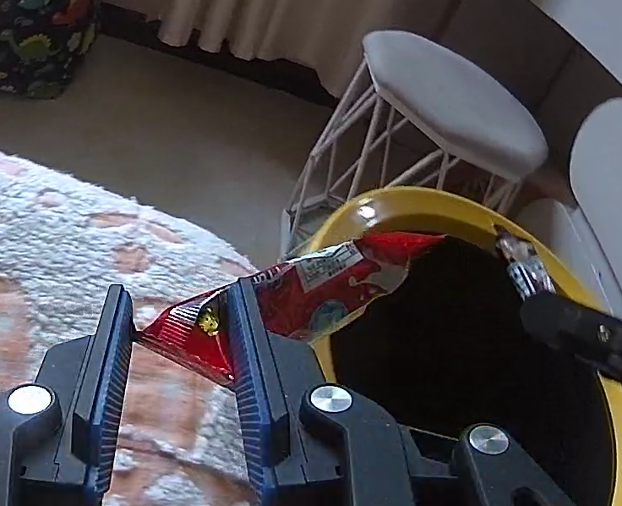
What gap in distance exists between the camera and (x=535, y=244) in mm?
366

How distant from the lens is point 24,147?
2.983 feet

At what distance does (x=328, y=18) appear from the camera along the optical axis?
1.228 m

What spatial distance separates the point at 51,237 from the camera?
21.9 centimetres

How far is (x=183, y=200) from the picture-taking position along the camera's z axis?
3.348ft

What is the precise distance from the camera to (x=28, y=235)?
8.40 inches

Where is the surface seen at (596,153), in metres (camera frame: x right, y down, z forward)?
(0.447, -0.128, 0.704)

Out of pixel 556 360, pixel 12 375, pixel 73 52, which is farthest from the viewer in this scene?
pixel 73 52

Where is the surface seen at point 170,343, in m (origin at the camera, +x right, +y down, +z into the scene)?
(-0.033, 0.022, 0.121)

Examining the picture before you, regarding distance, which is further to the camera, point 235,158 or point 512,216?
point 235,158

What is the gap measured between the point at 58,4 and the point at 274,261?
68.2 centimetres

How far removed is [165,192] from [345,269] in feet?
3.064

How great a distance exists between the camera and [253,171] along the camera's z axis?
1.174m

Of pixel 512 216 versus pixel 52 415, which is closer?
pixel 52 415

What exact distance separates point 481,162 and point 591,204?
192mm

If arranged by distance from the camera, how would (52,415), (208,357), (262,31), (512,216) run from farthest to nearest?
(262,31)
(512,216)
(208,357)
(52,415)

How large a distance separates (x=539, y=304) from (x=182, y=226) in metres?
0.194

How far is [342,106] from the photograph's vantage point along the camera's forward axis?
870mm

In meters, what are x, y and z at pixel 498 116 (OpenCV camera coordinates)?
(0.310, -0.203, 0.783)

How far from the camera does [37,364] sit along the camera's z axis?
0.181 m

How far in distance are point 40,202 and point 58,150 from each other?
32.65 inches

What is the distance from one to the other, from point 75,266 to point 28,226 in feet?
0.102
